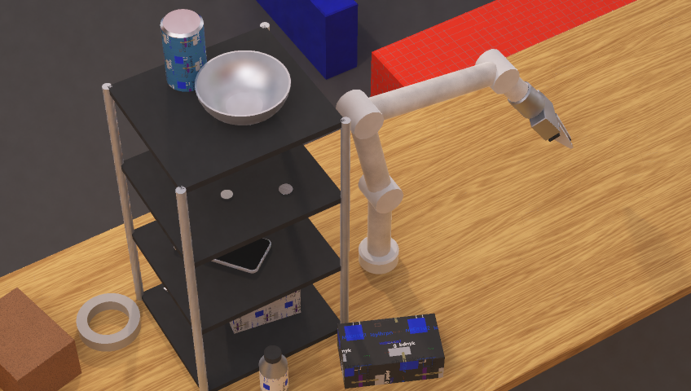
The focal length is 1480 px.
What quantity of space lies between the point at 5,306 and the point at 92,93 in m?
1.744

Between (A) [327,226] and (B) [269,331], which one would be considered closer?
(B) [269,331]

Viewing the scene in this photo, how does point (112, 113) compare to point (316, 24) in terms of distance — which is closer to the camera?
point (112, 113)

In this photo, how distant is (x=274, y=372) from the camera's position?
8.309ft

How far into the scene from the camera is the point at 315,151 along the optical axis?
9.838 ft

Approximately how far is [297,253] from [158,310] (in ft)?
1.023

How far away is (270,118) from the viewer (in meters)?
2.298

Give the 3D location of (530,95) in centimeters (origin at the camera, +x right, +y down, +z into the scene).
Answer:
(34.4, -18.6, 276.1)

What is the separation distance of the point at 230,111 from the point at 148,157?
0.803 ft

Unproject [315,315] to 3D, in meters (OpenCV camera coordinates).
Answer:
(-0.054, 0.220, 2.702)

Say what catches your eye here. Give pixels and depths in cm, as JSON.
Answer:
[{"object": "bottle", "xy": [273, 370], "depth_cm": 253.1}, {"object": "can", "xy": [182, 48], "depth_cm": 226.2}]

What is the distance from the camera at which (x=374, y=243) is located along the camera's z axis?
2740 millimetres

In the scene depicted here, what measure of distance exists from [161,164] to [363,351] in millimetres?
568

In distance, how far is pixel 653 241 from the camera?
111.85 inches

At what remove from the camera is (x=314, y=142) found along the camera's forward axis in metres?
3.016

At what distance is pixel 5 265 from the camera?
3.837 m

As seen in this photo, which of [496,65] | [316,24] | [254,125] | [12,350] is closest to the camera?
[254,125]

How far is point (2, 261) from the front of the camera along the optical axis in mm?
3846
